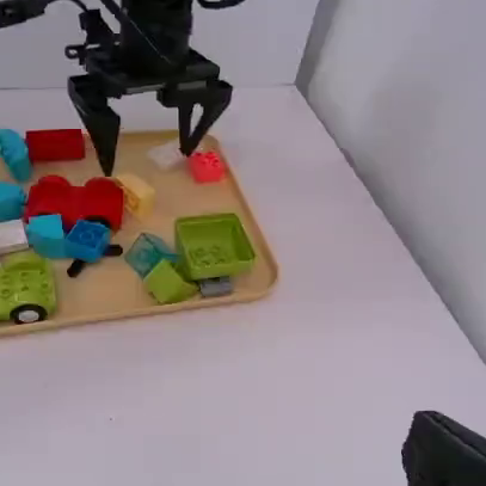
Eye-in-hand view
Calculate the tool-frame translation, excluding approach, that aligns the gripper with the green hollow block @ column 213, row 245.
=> right 1.0in, down 4.0in
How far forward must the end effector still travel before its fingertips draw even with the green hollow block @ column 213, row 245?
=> 13.3in
